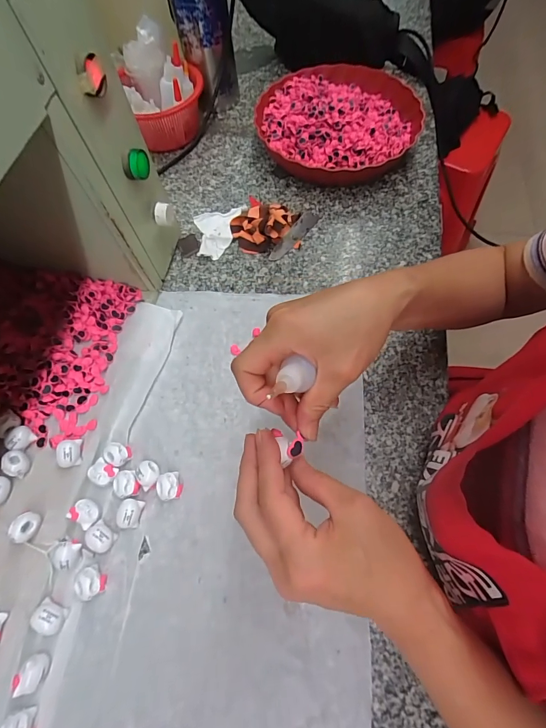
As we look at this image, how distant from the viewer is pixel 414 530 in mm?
343

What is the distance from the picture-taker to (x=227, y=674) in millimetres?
311

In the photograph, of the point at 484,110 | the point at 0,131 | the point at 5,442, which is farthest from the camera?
the point at 484,110

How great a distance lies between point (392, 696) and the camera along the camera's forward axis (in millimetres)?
297

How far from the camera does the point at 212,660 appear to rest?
31.6cm

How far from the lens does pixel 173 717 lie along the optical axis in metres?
0.302

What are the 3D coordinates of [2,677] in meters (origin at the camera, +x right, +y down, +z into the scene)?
(-0.221, 0.256, 0.310)

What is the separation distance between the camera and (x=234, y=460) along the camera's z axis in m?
0.381

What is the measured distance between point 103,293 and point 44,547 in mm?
272

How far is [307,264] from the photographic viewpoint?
48.3cm

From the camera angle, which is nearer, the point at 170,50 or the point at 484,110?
the point at 170,50

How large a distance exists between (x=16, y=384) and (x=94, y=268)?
6.09 inches

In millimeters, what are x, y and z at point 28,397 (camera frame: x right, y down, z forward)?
(-260, 35, 397)

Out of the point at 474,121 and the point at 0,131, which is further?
the point at 474,121

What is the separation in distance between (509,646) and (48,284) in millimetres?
550

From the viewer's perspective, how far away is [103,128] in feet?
1.076

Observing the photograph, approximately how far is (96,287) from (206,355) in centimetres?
15.7

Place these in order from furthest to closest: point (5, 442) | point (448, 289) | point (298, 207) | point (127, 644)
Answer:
1. point (298, 207)
2. point (5, 442)
3. point (127, 644)
4. point (448, 289)

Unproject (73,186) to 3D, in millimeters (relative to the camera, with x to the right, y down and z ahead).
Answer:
(-175, -156, 323)

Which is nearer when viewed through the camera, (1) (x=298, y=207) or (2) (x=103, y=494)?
(2) (x=103, y=494)

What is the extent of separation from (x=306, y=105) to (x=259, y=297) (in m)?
0.319

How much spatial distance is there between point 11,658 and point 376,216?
61.4 centimetres

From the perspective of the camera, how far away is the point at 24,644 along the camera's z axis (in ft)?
1.051
